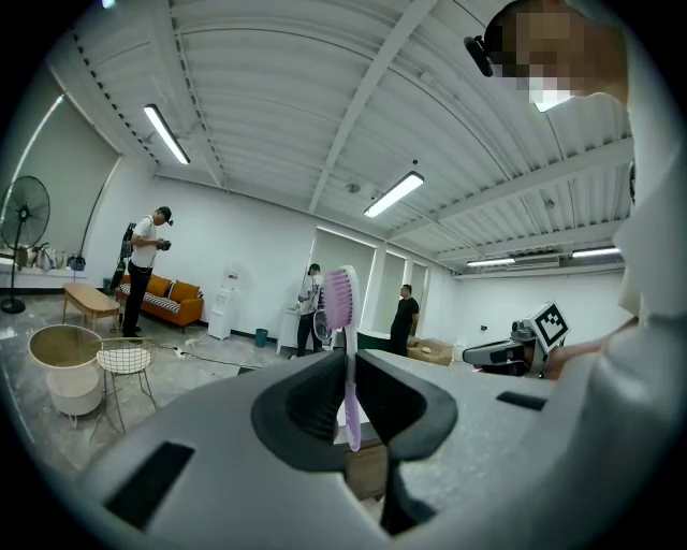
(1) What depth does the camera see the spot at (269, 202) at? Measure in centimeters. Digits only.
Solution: 290.4
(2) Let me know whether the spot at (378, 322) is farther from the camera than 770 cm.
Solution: no
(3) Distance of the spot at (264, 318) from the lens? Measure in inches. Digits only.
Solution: 107.8
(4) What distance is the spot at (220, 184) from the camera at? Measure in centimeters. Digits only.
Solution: 227.6
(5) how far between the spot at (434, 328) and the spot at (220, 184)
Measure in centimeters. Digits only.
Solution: 613.0
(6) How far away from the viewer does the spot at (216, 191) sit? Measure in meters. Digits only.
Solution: 2.462
